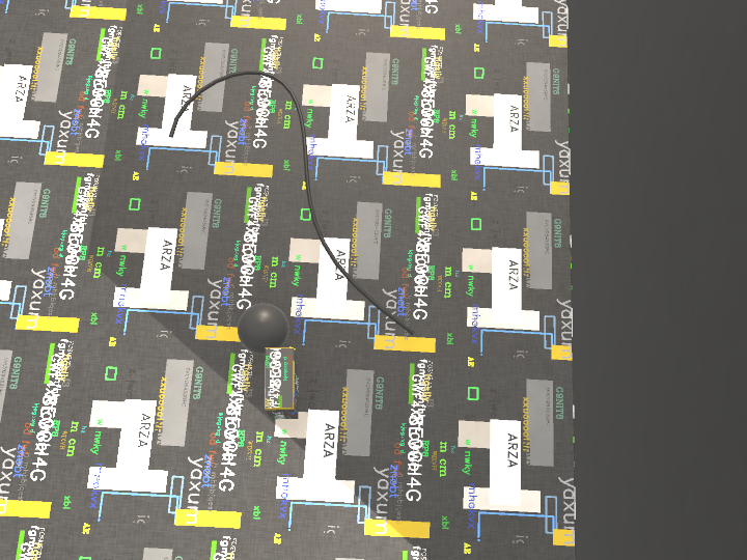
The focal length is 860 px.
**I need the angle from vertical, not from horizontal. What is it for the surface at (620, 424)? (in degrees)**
0

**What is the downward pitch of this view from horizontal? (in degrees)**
73

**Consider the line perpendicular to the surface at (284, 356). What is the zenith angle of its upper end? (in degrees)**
0

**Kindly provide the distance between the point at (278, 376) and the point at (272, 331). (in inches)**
2.5

